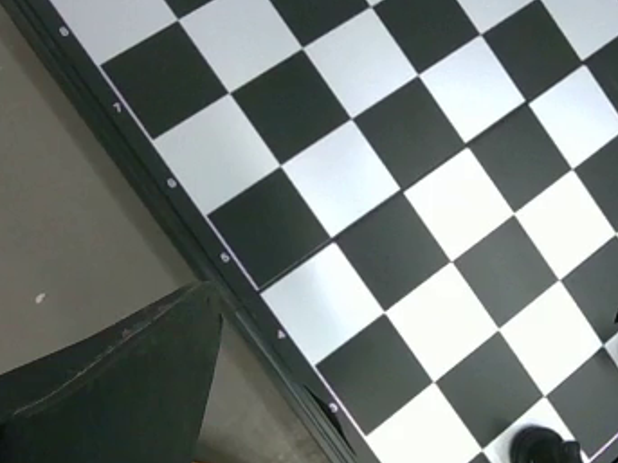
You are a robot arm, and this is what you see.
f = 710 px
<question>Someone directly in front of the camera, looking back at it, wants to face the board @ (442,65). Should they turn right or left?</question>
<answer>left</answer>
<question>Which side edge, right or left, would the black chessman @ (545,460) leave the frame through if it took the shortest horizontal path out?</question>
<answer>right</answer>
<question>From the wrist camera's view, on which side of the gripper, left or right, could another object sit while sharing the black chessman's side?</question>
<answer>right</answer>
